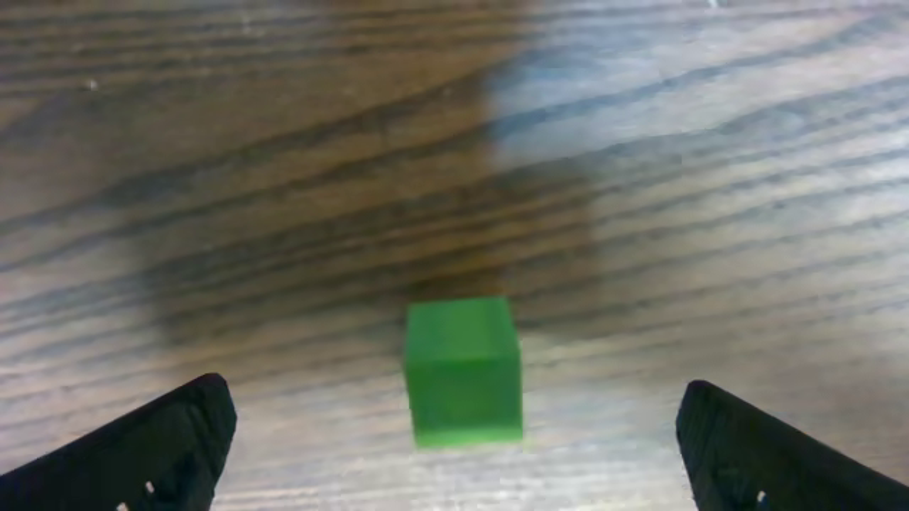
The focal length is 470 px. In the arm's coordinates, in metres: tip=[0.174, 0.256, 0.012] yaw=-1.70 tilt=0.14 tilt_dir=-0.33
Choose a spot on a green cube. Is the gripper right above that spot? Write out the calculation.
Green cube: at (462, 354)
Going straight down, the gripper lands at: (453, 396)
Offset right in the picture ≈ 0.002 m
Offset up in the picture ≈ 0.009 m
Picture right, in the arm's axes = (cos(yaw), sin(yaw)) = (cos(-1.70), sin(-1.70)) = (-0.129, -0.992)
Picture up, in the arm's axes = (-sin(yaw), cos(yaw)) = (0.992, -0.129)
Move = offset right × picture right + offset up × picture up = 0.002 × (-0.129, -0.992) + 0.009 × (0.992, -0.129) = (0.009, -0.003) m
Target = tip + move = (0.174, 0.256) + (0.009, -0.003) = (0.183, 0.253) m
Distance to move = √(0.009² + (-0.003)²) = 0.009 m
Lined up (within 0.02 m)? 0.009 < 0.02, so yes
